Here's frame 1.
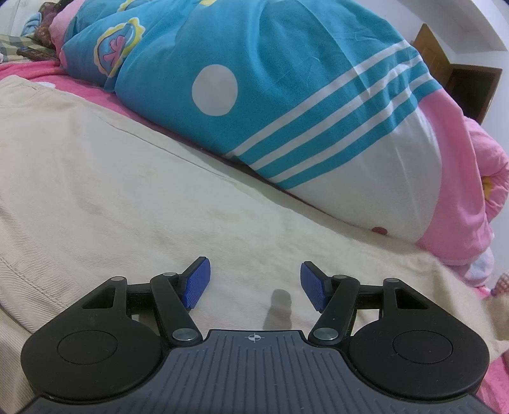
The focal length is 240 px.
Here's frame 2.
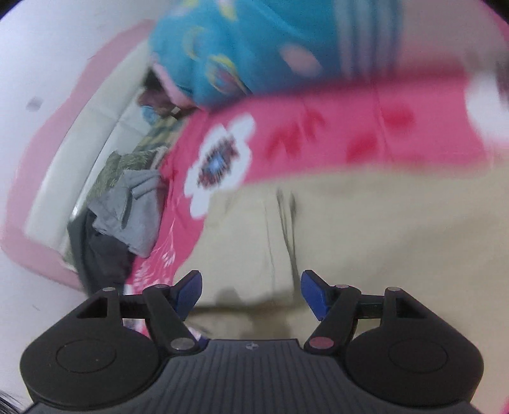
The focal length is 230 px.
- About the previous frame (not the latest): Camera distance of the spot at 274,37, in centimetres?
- 20.8 cm, roughly.
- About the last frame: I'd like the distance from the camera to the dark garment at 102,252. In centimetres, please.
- Maybe 59.1 cm.
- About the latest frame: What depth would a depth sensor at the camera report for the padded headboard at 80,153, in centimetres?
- About 82.2 cm from the camera.
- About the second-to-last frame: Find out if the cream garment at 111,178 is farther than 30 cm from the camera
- Nope.
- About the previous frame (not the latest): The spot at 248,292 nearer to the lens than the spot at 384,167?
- Yep.
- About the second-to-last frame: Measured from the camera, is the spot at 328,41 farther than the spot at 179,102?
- Nope.
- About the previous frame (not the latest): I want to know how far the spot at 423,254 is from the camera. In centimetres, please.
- Estimated at 27.7 cm.
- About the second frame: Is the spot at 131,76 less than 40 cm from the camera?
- Nope.
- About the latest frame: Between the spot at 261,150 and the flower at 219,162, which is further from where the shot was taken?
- The flower at 219,162 is further.
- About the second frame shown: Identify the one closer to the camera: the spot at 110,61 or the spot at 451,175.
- The closer one is the spot at 451,175.
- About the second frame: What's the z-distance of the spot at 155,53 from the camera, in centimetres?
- Around 69.2 cm.
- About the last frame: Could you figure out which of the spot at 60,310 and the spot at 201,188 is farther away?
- The spot at 60,310 is deeper.
